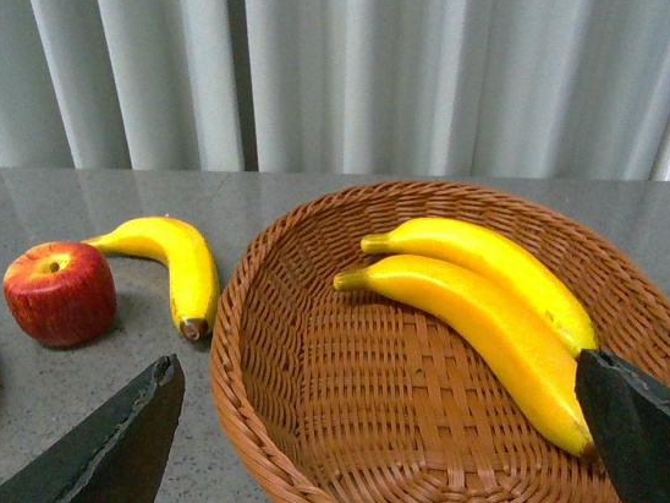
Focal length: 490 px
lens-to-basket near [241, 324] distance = 10.5 inches
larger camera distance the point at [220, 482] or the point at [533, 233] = the point at [533, 233]
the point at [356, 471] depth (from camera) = 9.7 inches
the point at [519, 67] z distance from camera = 23.0 inches
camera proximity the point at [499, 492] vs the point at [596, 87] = the point at [499, 492]
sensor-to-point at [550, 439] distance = 10.0 inches
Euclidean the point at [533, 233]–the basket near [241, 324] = 9.7 inches
